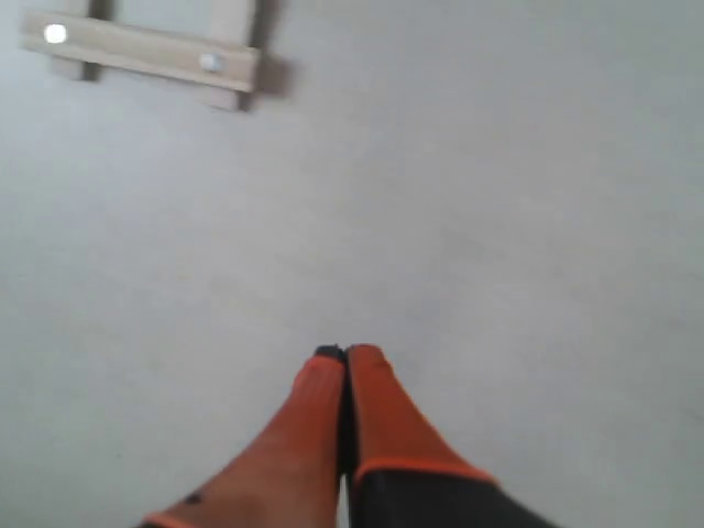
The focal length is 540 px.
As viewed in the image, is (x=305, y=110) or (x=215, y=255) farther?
(x=215, y=255)

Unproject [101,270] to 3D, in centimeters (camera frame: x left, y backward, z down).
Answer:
(12.2, -26.7, 1.4)

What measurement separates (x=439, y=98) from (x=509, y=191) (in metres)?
0.048

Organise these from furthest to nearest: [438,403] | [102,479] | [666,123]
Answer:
[102,479]
[438,403]
[666,123]

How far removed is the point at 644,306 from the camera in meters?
0.218

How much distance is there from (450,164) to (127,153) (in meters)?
0.148

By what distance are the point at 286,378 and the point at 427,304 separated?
0.252 feet

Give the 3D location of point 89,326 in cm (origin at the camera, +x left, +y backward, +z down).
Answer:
(13.1, -27.4, 4.3)

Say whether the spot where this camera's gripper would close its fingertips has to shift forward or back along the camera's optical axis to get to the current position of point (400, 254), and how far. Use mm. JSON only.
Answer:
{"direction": "forward", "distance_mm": 115}

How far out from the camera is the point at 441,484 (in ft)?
0.225

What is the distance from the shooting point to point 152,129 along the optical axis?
0.816 feet

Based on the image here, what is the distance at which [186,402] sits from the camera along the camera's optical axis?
270 mm

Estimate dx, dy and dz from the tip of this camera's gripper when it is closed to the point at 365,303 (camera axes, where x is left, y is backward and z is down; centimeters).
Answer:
(-0.7, -12.2, -0.4)

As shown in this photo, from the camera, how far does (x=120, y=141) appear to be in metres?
0.253

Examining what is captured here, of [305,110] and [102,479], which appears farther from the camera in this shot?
[102,479]

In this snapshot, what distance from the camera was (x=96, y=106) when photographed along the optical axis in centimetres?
25.2

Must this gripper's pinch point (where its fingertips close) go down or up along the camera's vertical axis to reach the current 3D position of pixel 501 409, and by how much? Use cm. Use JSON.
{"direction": "down", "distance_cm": 4.2}

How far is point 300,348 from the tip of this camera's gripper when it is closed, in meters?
0.136

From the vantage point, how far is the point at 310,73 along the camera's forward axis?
9.04 inches

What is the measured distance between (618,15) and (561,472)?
0.187 metres

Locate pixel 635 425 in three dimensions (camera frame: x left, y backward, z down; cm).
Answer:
(-11.8, -22.7, 7.6)

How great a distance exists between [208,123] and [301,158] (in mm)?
46

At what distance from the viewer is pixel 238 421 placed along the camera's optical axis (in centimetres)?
26.6

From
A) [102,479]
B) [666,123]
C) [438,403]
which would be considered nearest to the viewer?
[666,123]

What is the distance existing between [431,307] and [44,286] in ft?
0.634

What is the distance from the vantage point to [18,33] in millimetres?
254
